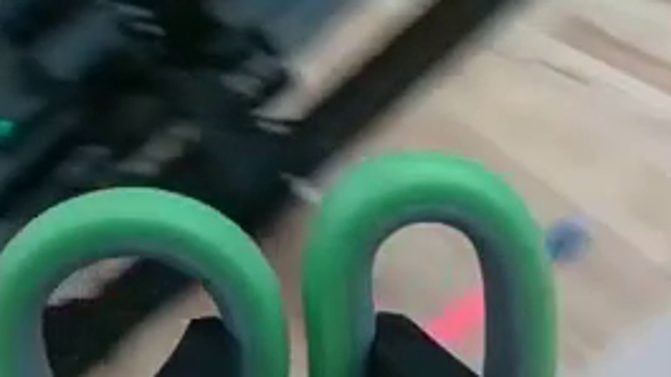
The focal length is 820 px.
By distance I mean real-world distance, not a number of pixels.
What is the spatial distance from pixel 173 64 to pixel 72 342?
0.343 metres

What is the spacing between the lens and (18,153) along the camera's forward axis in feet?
3.206

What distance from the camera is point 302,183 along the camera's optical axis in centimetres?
69.1

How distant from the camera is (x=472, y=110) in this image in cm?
64.2

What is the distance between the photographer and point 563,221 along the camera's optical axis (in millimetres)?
522

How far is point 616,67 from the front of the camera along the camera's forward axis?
0.586 metres

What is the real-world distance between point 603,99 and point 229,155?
0.253 metres

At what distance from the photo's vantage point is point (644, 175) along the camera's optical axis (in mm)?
511

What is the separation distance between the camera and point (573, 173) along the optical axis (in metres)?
0.543

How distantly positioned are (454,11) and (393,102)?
9.8 cm

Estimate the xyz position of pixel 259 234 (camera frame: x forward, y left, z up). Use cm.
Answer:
(68.6, 6.5, -3.8)

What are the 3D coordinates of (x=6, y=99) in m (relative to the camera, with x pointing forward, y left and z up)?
(1.056, 0.443, 0.120)

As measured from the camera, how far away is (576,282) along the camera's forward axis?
1.600 ft

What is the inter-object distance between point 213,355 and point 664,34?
0.554 m

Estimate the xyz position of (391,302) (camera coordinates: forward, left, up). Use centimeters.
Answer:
(55.5, -3.5, -7.6)

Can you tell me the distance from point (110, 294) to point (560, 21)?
1.408ft

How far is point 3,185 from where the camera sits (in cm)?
95.4
